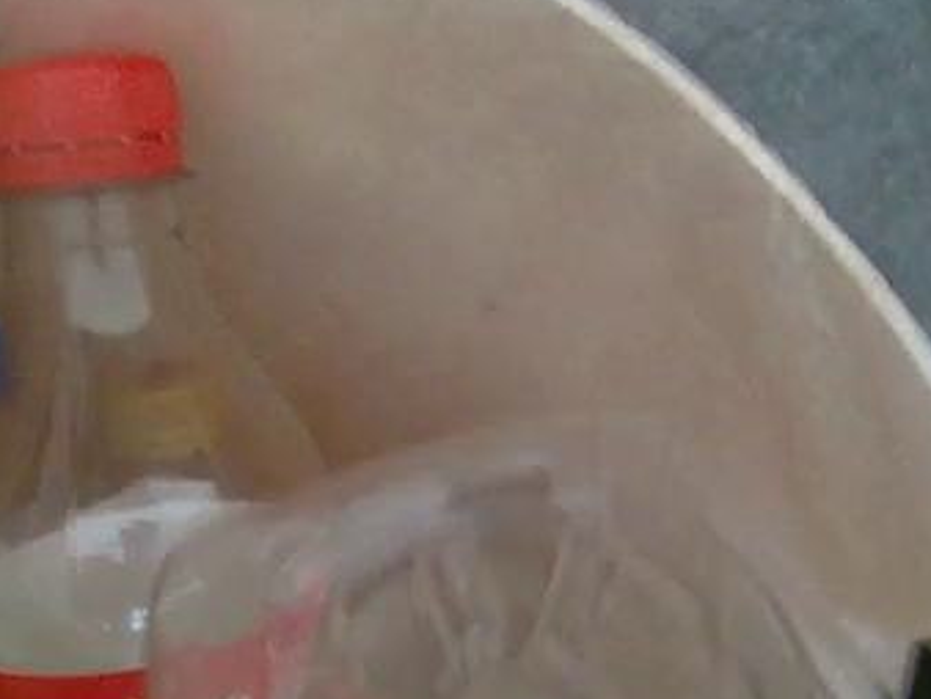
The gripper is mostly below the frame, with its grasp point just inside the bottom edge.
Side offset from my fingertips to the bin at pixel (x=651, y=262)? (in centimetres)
3.0 centimetres right

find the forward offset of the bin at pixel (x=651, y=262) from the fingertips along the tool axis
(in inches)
2.7 inches

